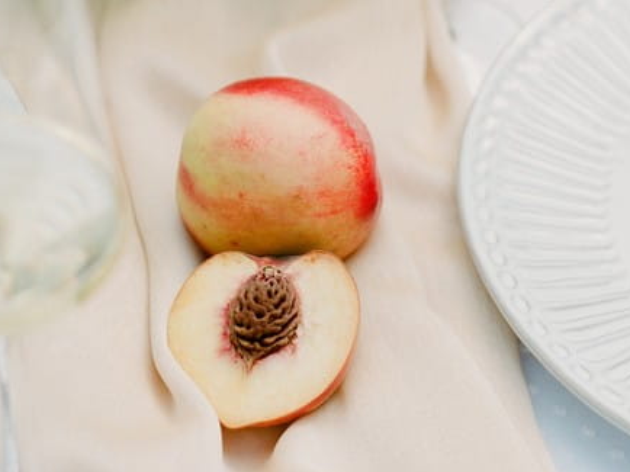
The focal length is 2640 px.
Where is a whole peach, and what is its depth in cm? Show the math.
Position in the image: (277, 170)
Opposite edges: (180, 156), (381, 185)
Span in the image = √((381 − 180)² + (185 − 156)²) = 203 px
True span ≈ 6.8 cm
Depth = focal length × true span / span in the image = 2640 × 6.8 / 203 = 88.4 cm
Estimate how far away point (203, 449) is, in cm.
83.1
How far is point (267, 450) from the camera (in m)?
0.850
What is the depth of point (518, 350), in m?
0.877
